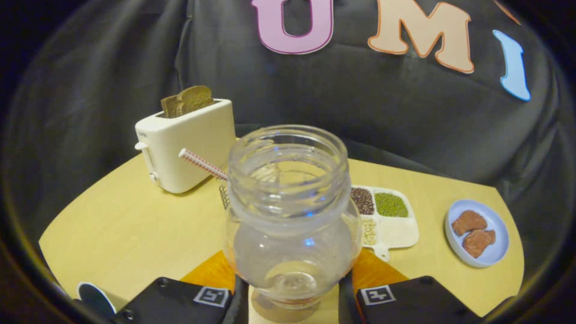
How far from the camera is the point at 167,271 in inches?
8.74

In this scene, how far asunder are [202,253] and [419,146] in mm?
652

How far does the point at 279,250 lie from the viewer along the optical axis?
0.081 metres

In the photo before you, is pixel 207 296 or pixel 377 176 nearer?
pixel 207 296

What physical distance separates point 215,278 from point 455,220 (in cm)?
41.5

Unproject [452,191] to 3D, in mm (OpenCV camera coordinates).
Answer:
(402, 82, 351)

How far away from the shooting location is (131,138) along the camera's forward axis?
2.206ft

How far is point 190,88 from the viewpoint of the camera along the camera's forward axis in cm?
38.5

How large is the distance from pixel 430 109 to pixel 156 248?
766 mm

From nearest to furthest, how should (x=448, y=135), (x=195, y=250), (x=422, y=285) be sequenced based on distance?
(x=422, y=285)
(x=195, y=250)
(x=448, y=135)

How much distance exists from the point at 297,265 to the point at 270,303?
7.48 inches

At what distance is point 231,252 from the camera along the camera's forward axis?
0.090 m

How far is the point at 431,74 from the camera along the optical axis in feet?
1.291

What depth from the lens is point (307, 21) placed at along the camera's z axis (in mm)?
465

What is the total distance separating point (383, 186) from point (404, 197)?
63 millimetres

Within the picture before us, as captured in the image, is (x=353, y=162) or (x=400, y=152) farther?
(x=400, y=152)

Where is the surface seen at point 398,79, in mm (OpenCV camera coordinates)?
(312, -277, 454)

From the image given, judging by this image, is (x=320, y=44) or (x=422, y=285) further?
(x=320, y=44)

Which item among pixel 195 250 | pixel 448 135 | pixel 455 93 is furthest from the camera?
pixel 448 135

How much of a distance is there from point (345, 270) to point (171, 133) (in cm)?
36.8

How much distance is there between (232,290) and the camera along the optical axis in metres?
0.077

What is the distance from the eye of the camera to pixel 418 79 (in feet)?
1.391

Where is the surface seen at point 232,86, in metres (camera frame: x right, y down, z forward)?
(-0.231, -0.359, 0.741)
